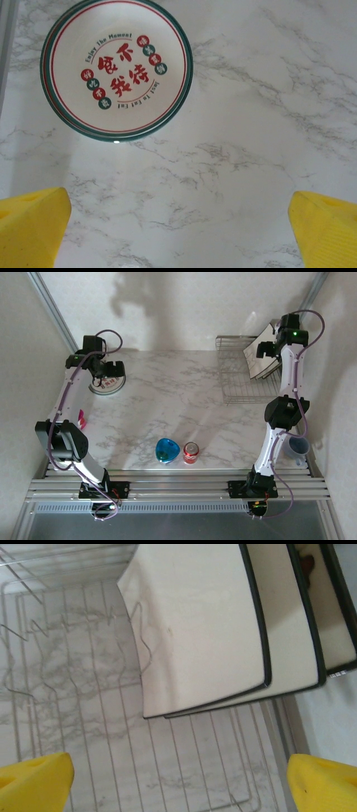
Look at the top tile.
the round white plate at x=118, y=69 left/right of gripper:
left
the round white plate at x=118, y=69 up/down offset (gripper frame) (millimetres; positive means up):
+5
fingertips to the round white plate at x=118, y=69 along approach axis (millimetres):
219
